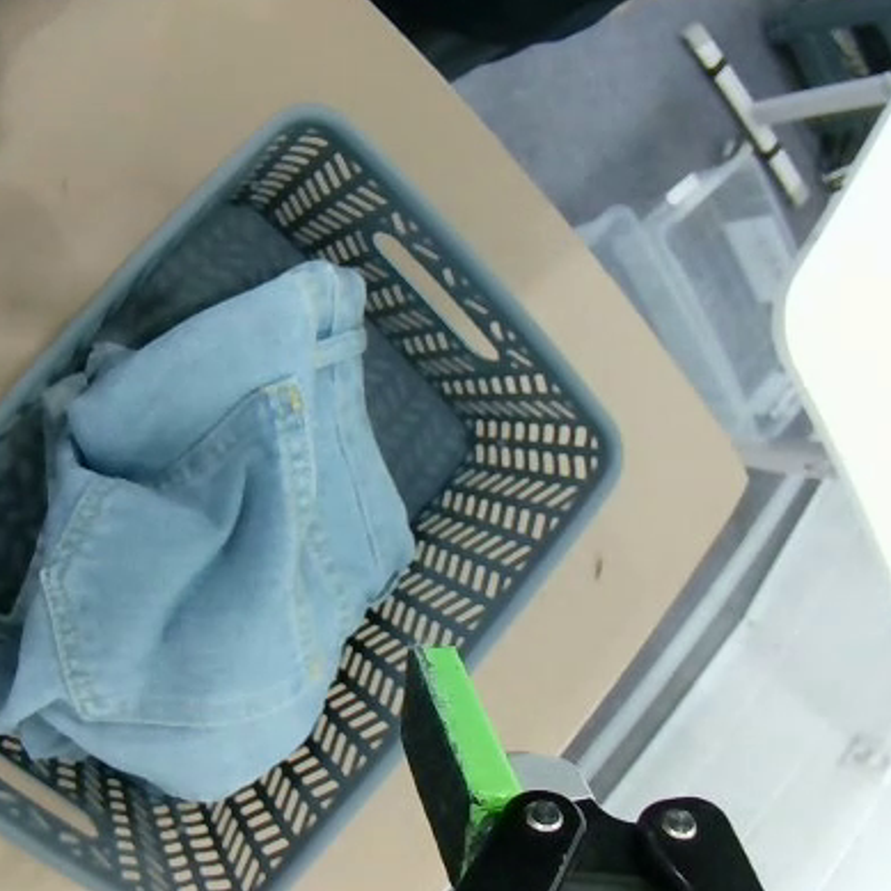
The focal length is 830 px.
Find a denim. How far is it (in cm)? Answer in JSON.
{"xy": [223, 539], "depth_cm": 30.6}
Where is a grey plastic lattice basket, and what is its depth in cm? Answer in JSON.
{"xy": [198, 866], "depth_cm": 36.7}
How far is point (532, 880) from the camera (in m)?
0.084
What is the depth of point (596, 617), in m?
0.523
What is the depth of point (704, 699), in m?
1.577
